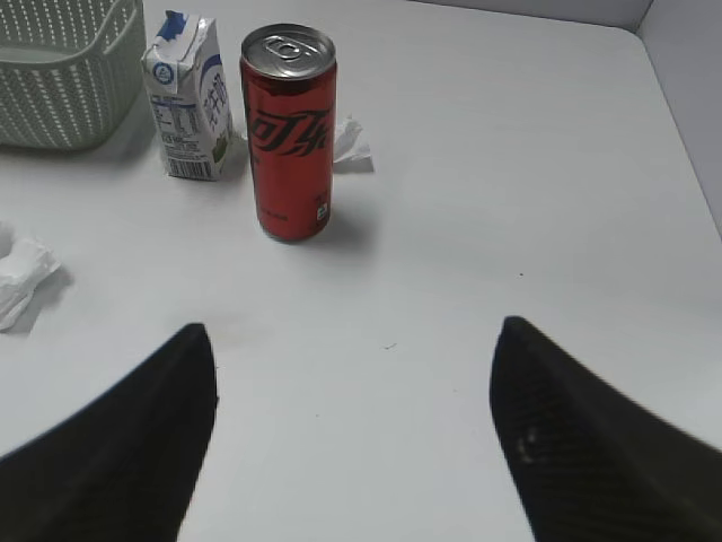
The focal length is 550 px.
Can you say whether the basket at (x=62, y=70) must move left to come in line with the gripper, which is not moving? Return a boolean.
False

Left or right in the image: which way should the cola be moved to line up with the gripper?
Right.

